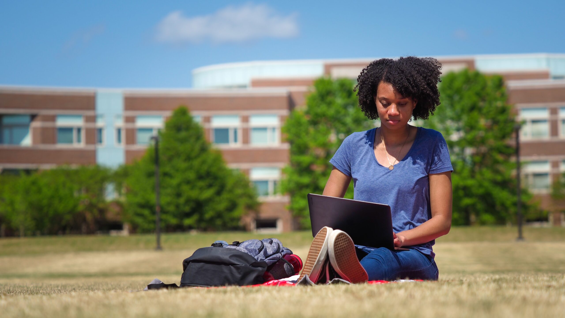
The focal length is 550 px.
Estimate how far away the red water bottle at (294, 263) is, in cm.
458.2
